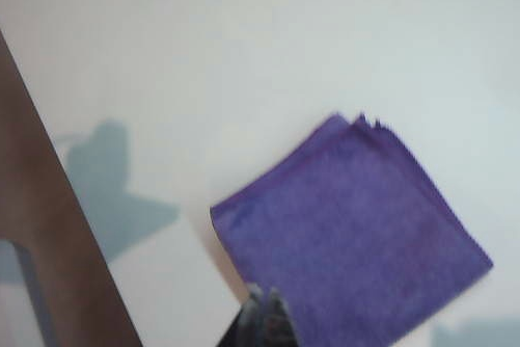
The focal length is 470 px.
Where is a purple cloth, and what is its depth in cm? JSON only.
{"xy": [348, 229], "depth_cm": 35.9}
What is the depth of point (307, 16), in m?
0.476
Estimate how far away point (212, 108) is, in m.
0.454
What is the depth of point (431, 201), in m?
0.350
